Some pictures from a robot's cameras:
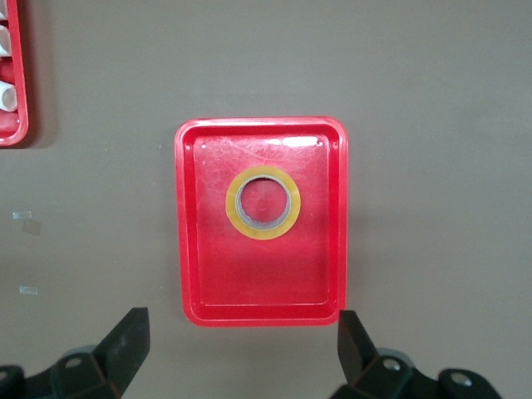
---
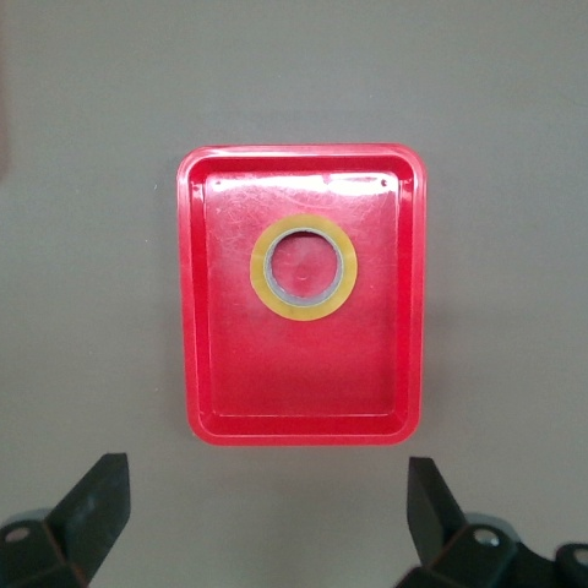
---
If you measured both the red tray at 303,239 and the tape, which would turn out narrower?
the tape
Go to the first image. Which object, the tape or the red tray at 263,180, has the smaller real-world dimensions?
the tape
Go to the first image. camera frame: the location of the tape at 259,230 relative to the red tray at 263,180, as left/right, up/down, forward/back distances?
0.2 inches left, 3.0 inches down, 1.6 inches back
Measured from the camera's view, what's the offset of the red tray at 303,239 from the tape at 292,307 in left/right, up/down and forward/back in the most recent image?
0.4 inches right, 3.0 inches up, 1.6 inches forward
